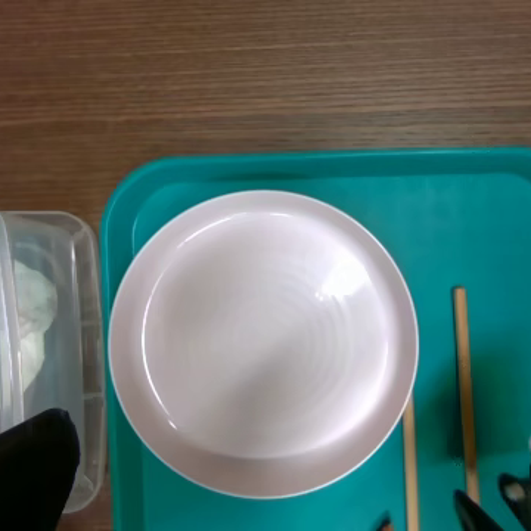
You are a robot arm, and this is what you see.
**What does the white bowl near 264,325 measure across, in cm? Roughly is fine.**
19 cm

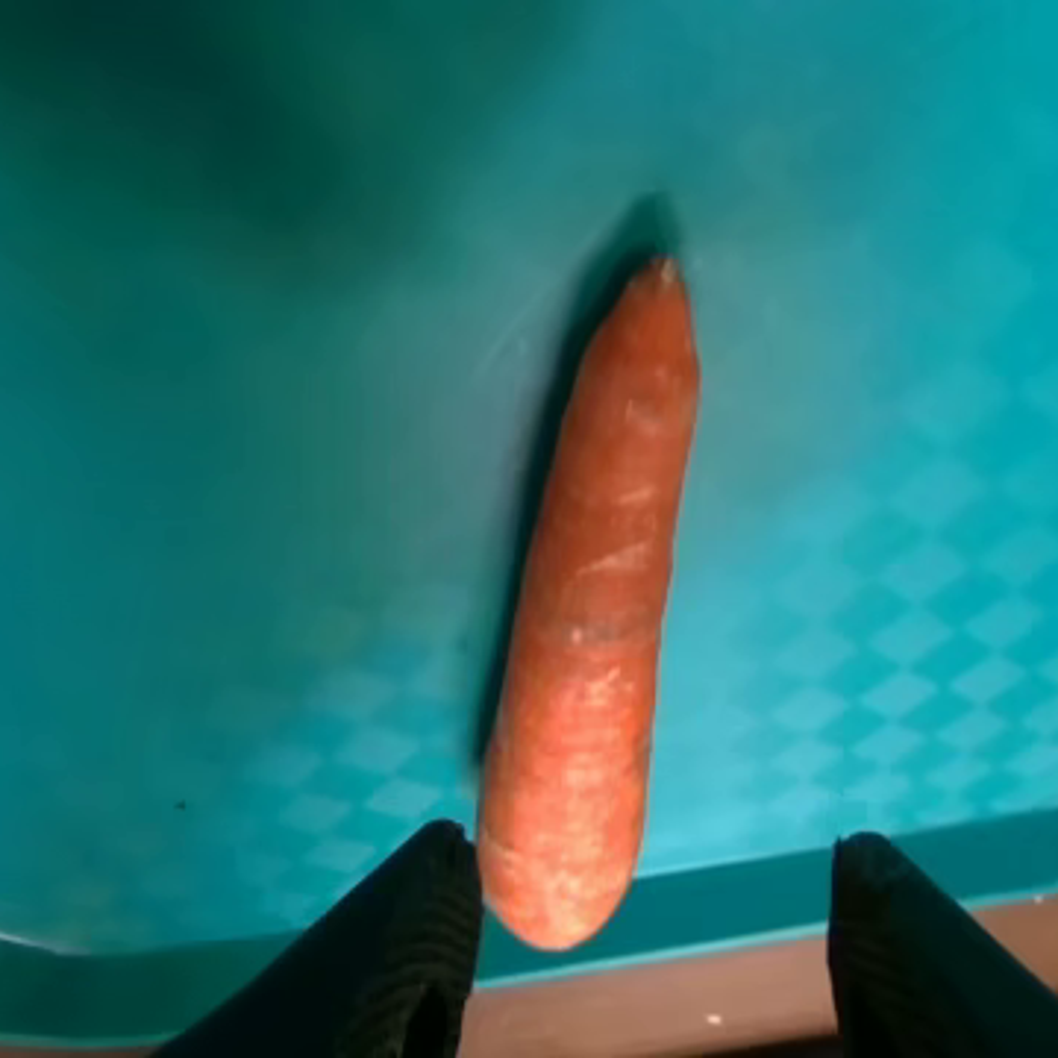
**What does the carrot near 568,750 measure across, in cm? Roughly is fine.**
2 cm

